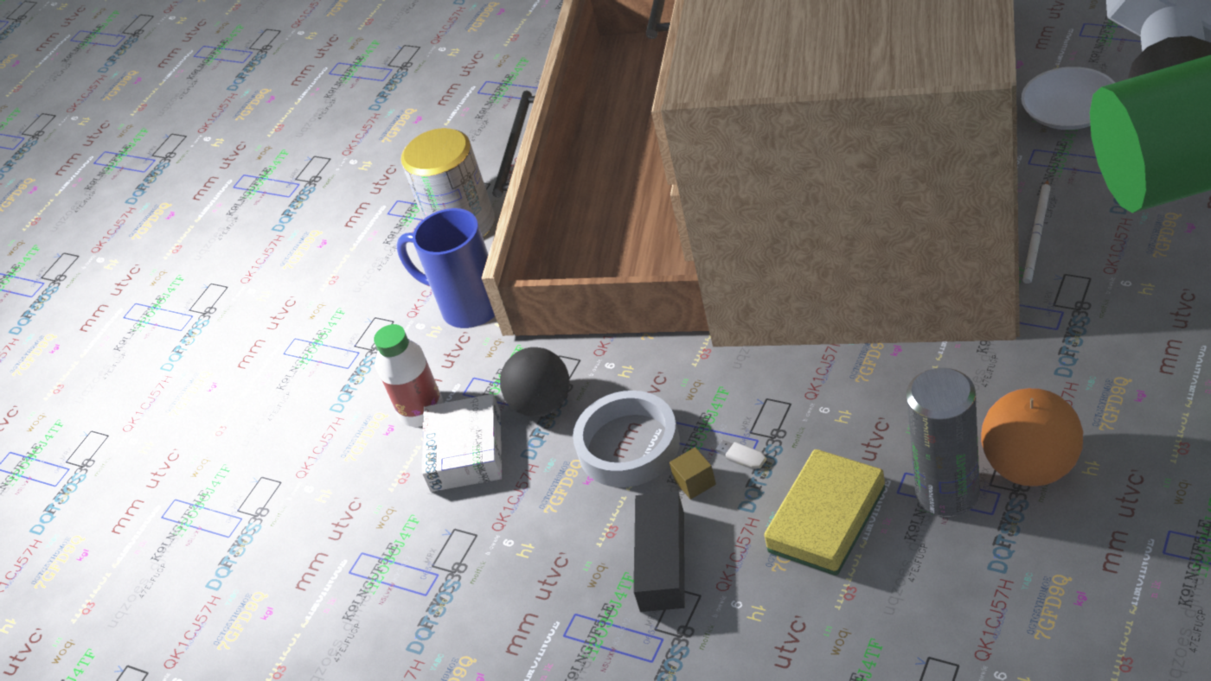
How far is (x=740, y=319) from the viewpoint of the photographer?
56.66 inches

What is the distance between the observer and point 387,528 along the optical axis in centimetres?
139.9

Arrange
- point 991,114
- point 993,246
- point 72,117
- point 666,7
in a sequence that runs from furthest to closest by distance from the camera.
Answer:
point 72,117 → point 666,7 → point 993,246 → point 991,114

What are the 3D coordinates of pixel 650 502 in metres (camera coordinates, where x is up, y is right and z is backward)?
(-0.139, 0.039, -1.321)

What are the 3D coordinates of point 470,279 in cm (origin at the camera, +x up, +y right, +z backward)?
(6.0, -13.2, -151.7)

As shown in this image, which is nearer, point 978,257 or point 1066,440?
point 1066,440

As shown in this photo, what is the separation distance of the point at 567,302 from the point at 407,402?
0.585 ft

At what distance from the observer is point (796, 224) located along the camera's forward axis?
4.399 feet

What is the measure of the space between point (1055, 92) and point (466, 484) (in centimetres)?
74.6

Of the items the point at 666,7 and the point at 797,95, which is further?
the point at 666,7

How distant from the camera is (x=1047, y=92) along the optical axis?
5.314 ft

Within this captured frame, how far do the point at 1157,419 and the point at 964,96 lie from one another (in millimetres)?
334

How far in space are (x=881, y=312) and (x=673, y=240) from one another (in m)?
0.258

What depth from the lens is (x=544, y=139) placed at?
1623mm

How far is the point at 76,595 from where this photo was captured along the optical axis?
1.418m

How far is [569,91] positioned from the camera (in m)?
1.713

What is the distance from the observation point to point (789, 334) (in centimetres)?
144.5
